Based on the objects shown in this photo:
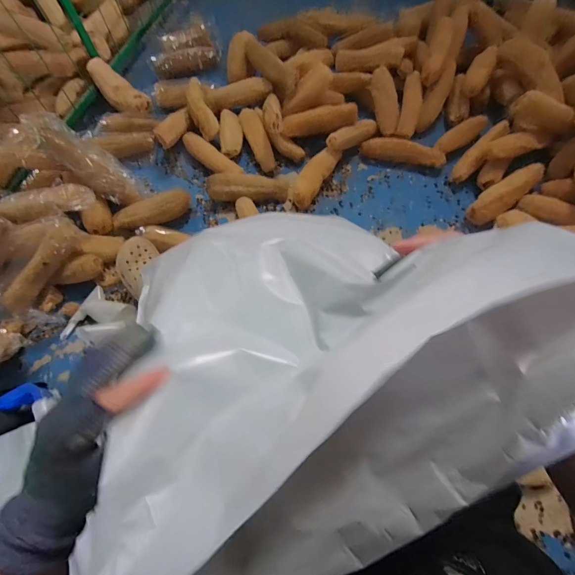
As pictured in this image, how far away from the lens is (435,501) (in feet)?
0.575

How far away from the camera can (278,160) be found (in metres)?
1.059

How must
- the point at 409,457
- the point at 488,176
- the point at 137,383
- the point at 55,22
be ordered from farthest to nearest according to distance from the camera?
1. the point at 55,22
2. the point at 488,176
3. the point at 137,383
4. the point at 409,457

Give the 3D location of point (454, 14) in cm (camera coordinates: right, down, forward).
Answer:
(58.4, -95.4, 111.4)

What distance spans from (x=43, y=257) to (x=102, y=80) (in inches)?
28.47

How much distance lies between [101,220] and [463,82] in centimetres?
123.1

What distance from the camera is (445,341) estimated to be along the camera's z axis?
0.649 feet

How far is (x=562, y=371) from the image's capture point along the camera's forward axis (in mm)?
159

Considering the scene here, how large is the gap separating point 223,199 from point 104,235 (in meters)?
0.369

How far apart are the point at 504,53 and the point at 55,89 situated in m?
1.563

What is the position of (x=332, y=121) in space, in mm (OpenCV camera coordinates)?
(143, -522, 1004)

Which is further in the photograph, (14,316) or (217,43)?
(217,43)

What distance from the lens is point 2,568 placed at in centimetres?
21.2

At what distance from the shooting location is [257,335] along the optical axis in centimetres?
29.4

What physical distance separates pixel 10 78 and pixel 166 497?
4.805 ft

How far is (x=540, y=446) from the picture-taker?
160 millimetres

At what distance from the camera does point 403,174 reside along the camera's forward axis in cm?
103.1

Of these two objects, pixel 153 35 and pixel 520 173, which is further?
pixel 153 35

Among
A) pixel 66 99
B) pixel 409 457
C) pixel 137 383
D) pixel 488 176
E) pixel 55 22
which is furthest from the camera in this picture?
pixel 55 22

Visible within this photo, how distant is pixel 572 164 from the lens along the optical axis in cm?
92.3

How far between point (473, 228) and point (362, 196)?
0.338 m

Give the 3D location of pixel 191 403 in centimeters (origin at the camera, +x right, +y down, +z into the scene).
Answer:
(-7.4, 8.9, 24.5)
